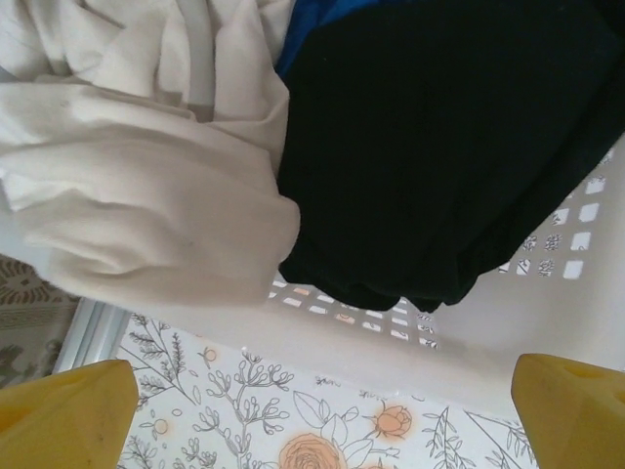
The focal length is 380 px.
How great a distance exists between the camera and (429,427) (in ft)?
0.705

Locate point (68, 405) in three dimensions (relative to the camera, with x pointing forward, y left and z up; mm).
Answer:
(71, 47, -32)

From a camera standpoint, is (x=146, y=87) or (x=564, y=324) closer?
(x=564, y=324)

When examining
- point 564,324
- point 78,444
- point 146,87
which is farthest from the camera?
point 146,87

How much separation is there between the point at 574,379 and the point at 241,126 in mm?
131

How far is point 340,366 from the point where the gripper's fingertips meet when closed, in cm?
3.0

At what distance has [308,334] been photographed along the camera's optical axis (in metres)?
0.125

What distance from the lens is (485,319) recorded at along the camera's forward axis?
14.7 cm

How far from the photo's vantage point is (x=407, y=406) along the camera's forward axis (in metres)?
0.218

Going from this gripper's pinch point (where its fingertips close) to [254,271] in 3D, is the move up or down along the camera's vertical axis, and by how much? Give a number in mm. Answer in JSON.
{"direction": "up", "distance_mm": 22}

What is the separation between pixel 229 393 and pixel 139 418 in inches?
2.49

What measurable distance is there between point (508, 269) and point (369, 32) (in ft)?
0.374

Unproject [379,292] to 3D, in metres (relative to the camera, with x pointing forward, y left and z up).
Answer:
(0.142, -0.024, -0.021)

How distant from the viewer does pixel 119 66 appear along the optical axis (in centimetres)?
15.1

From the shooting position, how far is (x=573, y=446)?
0.073m

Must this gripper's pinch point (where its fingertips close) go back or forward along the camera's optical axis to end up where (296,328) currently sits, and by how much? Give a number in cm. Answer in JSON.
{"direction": "forward", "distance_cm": 3.2}

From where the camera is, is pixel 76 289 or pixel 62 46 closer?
pixel 76 289

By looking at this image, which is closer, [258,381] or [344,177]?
[344,177]

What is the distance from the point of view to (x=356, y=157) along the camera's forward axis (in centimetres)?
14.3

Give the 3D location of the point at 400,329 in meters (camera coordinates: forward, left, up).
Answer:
(0.137, -0.031, -0.034)

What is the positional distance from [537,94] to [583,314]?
75mm

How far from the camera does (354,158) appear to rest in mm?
143

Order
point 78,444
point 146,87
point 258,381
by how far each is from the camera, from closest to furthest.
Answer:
point 78,444 → point 146,87 → point 258,381

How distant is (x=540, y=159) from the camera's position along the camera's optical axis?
0.430 feet

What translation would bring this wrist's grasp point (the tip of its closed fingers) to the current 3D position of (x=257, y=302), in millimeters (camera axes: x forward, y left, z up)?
(35, 22, 12)

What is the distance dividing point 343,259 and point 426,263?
0.031 meters
